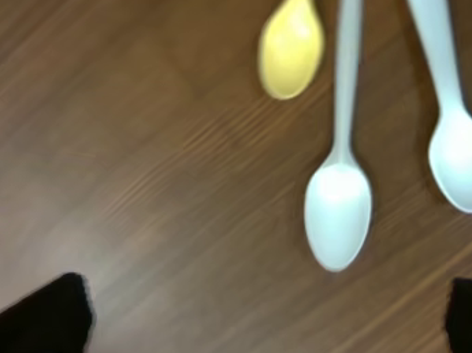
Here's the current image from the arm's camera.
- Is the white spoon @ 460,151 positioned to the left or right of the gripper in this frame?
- Right
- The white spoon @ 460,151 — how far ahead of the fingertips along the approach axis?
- About 148mm
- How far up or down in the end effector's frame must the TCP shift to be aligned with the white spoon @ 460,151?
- Down 39mm
